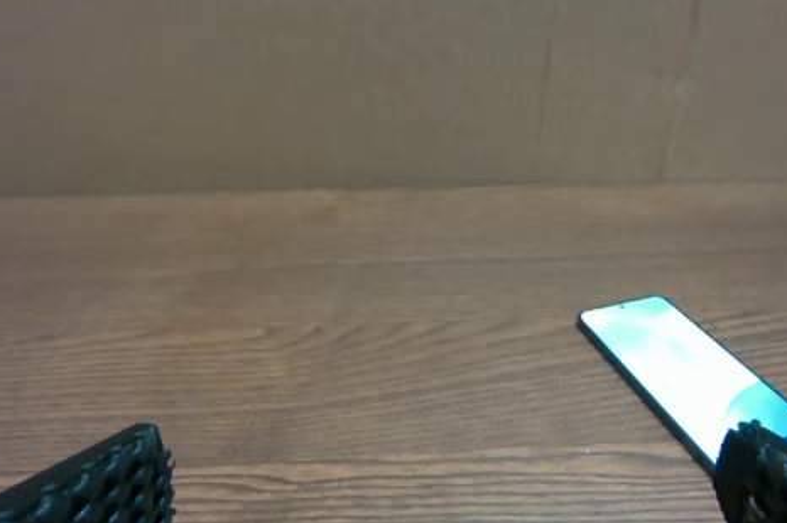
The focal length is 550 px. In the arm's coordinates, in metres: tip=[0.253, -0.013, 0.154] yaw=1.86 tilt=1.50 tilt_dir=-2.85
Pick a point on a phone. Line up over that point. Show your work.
Phone: pixel (700, 388)
Spot straight below the gripper: below the picture
Error right in the picture: about 0.165 m
Error up in the picture: about 0.186 m
Picture right, in the arm's axes = (cos(yaw), sin(yaw)) = (cos(1.86), sin(1.86)) = (-0.285, 0.958)
Picture up, in the arm's axes = (-sin(yaw), cos(yaw)) = (-0.958, -0.285)
Move = error right * picture right + error up * picture up = 0.165 * (-0.285, 0.958) + 0.186 * (-0.958, -0.285) = (-0.225, 0.105) m
Goal = tip + move = (0.253, -0.013) + (-0.225, 0.105) = (0.028, 0.092) m
Distance to move = sqrt((-0.225)^2 + 0.105^2) = 0.248 m
Lined up before moving (within 0.02 m)? 0.248 >= 0.02, so no
